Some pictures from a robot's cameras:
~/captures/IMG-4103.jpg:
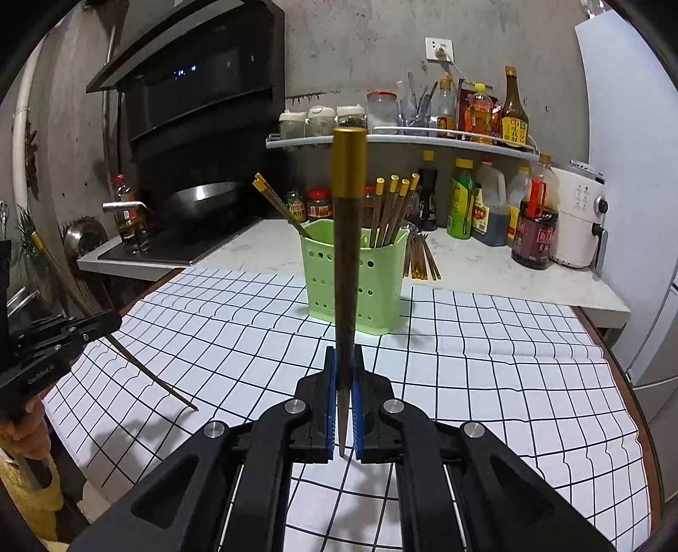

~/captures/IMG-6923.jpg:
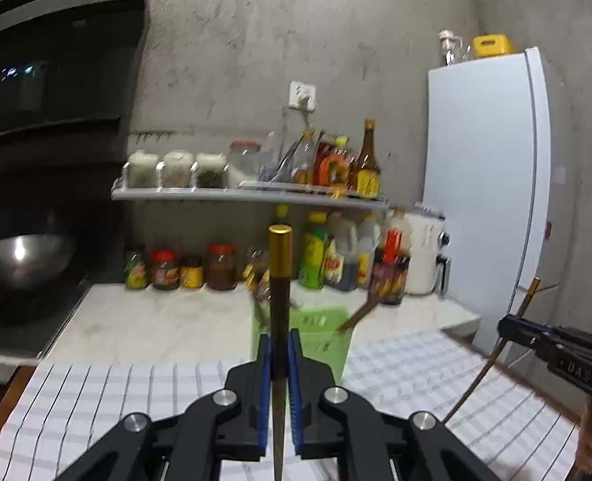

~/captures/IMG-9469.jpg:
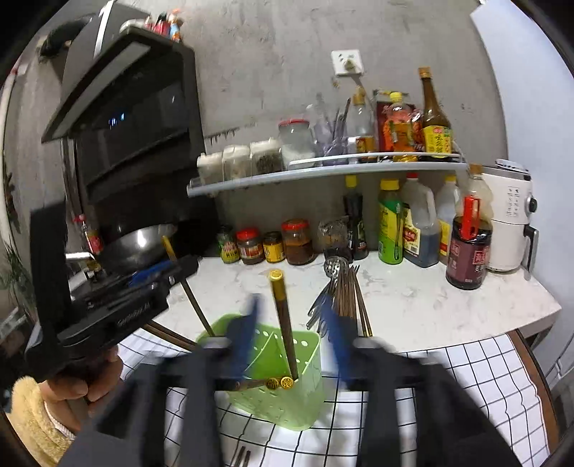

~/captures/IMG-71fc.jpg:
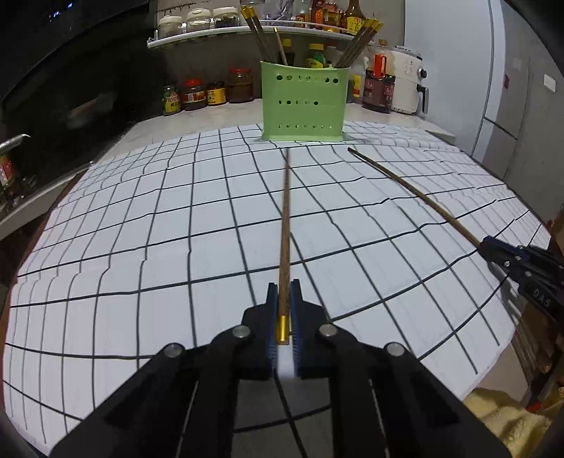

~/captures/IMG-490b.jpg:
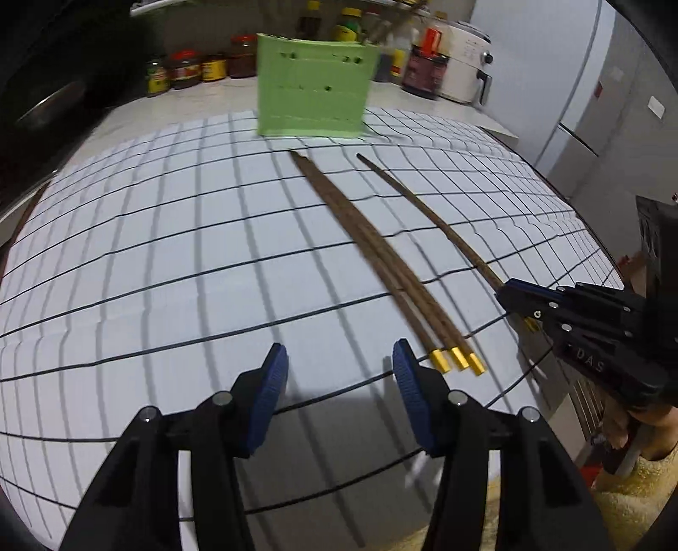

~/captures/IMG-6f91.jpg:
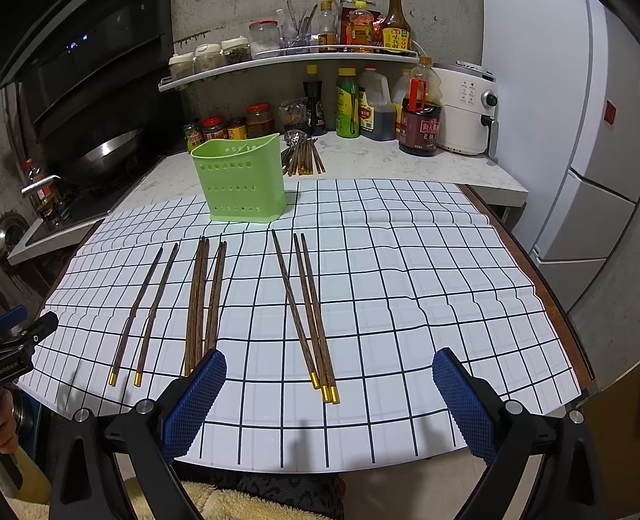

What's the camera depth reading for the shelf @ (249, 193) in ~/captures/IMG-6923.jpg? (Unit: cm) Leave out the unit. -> 70.7
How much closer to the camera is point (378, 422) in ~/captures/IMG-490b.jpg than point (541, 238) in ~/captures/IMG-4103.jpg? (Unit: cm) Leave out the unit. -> 37.5
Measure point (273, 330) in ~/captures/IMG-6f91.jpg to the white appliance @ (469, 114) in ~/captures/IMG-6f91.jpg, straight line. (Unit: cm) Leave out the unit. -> 76.6
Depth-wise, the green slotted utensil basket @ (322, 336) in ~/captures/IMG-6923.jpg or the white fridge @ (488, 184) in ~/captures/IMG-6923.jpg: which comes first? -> green slotted utensil basket
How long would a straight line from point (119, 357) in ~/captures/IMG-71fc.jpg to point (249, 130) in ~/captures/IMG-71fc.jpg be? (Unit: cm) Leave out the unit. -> 40.0
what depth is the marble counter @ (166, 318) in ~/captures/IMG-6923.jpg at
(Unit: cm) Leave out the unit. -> 58.7
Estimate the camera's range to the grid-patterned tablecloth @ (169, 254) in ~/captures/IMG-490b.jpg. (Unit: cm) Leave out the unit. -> 15.8
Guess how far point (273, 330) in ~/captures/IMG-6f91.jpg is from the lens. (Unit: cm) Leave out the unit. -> 27.6
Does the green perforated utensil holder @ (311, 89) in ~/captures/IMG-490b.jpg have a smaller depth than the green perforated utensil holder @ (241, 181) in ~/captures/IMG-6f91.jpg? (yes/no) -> yes
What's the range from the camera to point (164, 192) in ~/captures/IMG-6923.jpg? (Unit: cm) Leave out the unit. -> 62.5
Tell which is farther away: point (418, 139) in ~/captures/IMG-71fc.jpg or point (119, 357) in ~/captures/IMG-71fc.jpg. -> point (418, 139) in ~/captures/IMG-71fc.jpg
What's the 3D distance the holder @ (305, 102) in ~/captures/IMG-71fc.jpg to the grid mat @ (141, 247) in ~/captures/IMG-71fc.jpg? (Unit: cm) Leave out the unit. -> 29.7
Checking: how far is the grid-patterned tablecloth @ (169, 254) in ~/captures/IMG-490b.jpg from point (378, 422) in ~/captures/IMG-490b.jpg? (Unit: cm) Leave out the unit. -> 17.3
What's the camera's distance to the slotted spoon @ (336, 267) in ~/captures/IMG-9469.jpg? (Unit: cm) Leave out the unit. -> 59.5
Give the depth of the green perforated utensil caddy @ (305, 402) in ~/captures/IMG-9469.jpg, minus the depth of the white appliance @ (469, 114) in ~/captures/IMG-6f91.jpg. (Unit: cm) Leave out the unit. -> -37.5
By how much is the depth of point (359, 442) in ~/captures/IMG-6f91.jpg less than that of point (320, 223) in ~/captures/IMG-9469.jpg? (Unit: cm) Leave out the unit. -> 46.1
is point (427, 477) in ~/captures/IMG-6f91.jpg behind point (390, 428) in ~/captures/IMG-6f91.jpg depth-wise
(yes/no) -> yes
